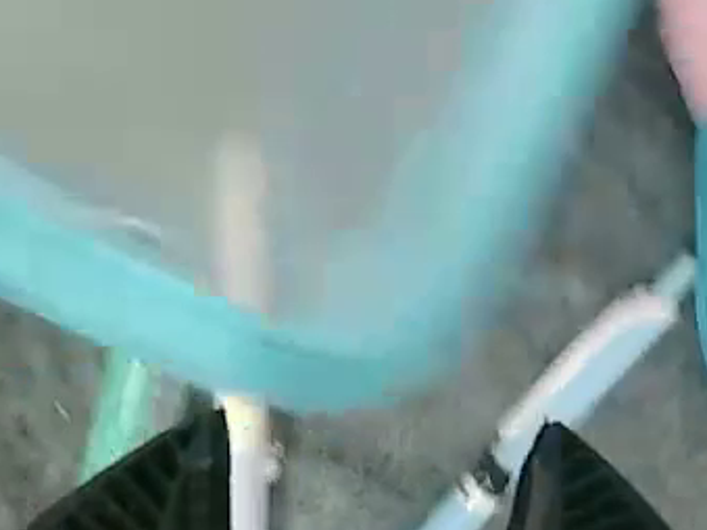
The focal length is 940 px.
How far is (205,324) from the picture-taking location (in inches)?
5.33

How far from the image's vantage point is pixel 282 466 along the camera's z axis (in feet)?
0.758

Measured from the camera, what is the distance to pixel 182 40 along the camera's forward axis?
207mm

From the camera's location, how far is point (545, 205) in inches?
8.59

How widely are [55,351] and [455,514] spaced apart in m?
0.105

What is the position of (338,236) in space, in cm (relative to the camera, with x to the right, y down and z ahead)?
(-0.3, -0.7, 21.9)

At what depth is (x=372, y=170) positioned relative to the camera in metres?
0.216

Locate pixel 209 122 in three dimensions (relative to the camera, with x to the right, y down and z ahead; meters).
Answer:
(-0.032, -0.032, 0.211)

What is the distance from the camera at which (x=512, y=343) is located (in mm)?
225

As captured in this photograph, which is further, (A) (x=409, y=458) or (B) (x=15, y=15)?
(A) (x=409, y=458)

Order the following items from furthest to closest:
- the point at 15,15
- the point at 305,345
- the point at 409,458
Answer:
the point at 409,458
the point at 15,15
the point at 305,345

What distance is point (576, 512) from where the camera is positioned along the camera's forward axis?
0.361 ft

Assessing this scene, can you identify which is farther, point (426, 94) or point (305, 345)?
point (426, 94)

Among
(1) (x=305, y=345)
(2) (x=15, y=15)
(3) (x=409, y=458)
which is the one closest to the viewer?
(1) (x=305, y=345)

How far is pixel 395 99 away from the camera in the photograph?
0.212 m

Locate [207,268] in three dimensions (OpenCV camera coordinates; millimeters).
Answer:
(-34, 1, 220)

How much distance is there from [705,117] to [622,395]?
2.65 inches

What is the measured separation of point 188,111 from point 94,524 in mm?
124

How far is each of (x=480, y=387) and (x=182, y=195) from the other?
0.278 ft

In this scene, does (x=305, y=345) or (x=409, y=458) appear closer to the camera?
(x=305, y=345)

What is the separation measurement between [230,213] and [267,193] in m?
0.010

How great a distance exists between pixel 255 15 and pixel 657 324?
116 millimetres

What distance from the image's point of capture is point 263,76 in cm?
21.0
